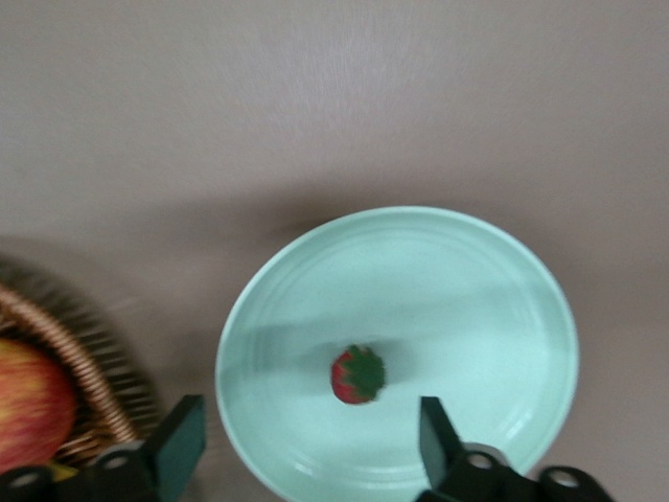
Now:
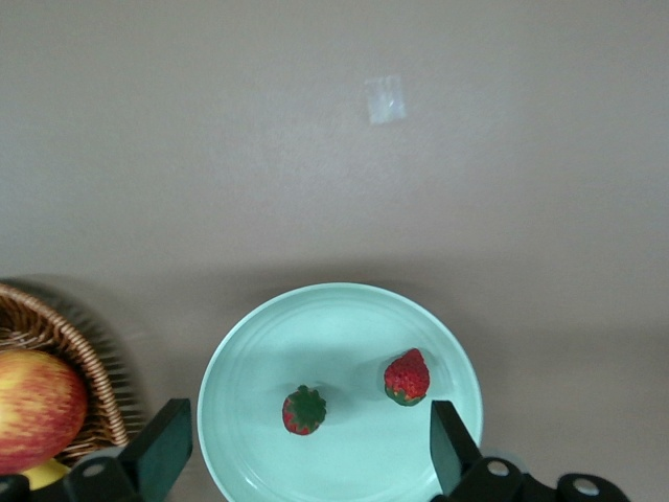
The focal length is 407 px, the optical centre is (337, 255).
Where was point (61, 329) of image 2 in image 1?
[18, 308]
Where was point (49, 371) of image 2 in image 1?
[11, 365]
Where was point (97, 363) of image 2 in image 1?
[77, 346]
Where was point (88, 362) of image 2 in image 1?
[63, 346]
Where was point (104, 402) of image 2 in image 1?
[94, 393]
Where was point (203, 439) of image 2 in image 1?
[229, 423]
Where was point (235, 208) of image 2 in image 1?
[230, 119]
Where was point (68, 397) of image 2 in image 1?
[45, 394]
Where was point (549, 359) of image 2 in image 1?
[649, 280]
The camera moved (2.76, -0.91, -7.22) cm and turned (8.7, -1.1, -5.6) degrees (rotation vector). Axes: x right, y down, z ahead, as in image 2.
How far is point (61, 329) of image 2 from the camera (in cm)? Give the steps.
Match in image 1: (18, 308)
Lens distortion: small
Without the rotation = (18, 308) rotated by (-8.7, 1.1, 5.6) degrees = (16, 339)
Shift in x = 16 − 61 = -45 px
Pixels from centre = 16 − 337 = -321 px
Depth = (focal length × move right − pixels from centre × move ahead) / shift = (407 × 2.76 − (-321) × (-7.22)) / (-45) = (1123.32 − 2317.62) / (-45) = -1194.3 / (-45) = 26.5 cm
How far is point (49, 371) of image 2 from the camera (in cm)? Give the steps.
Match in image 1: (11, 365)
Lens distortion: small
Without the rotation = (11, 365) rotated by (-8.7, 1.1, 5.6) degrees = (-4, 398)
Shift in x = -4 − 49 = -53 px
Pixels from centre = -4 − 337 = -341 px
Depth = (focal length × move right − pixels from centre × move ahead) / shift = (407 × 2.76 − (-341) × (-7.22)) / (-53) = (1123.32 − 2462.02) / (-53) = -1338.7 / (-53) = 25.3 cm
